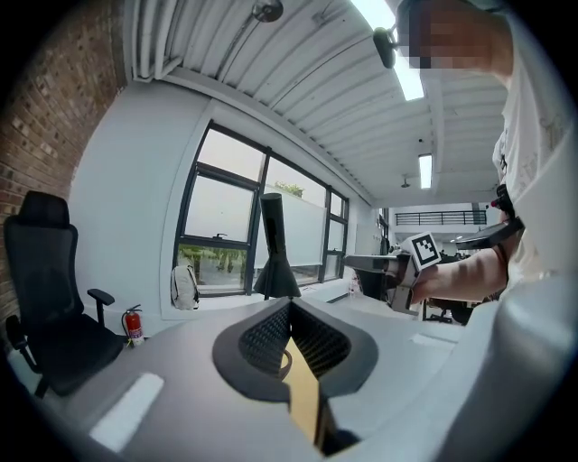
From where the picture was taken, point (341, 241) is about 11 ft away.
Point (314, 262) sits 9 ft from the camera.
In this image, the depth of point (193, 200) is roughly 4 ft.
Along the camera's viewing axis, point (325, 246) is 9 ft out.
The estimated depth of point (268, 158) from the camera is 6 ft.
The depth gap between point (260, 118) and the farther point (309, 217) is 4 ft.
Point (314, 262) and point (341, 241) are 4 ft apart.
